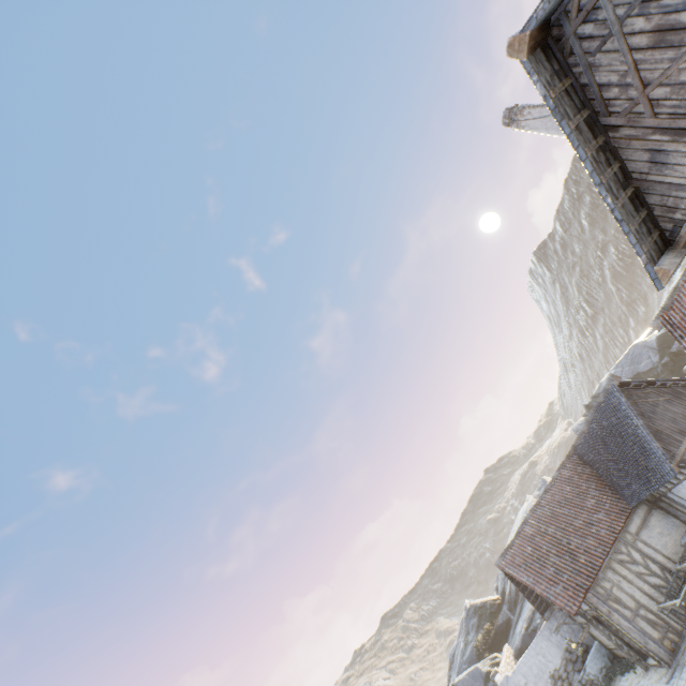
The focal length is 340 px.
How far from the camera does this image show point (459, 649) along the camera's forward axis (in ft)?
104

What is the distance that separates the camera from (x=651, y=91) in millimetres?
4902

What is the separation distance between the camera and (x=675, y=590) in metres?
13.4

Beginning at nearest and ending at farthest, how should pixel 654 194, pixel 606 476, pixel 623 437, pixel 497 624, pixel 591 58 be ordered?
pixel 591 58
pixel 654 194
pixel 623 437
pixel 606 476
pixel 497 624

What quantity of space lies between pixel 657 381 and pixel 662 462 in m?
3.52

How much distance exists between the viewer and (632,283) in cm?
7919

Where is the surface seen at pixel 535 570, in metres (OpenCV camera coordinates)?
(8.98, 10.64, 16.02)

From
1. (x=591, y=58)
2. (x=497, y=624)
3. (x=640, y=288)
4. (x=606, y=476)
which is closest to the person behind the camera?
(x=591, y=58)

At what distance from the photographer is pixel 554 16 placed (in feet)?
16.7

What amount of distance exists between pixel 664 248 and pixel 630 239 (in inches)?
31.1

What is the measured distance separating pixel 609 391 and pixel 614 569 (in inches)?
288

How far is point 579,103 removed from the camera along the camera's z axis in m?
5.48

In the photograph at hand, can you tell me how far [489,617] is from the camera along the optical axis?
104ft

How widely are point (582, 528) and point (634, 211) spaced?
16251 mm

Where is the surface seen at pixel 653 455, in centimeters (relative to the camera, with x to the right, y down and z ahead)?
(1182, 427, 1307)

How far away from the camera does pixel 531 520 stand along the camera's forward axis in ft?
60.1

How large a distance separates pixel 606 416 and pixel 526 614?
20269 mm

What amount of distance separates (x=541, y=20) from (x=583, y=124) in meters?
1.61

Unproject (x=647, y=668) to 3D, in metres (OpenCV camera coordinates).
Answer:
(12.22, 13.03, 13.74)

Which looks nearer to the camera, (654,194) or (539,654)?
(654,194)

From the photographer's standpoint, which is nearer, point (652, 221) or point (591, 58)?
point (591, 58)

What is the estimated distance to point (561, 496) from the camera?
1820cm

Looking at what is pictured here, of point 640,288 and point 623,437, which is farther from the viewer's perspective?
point 640,288
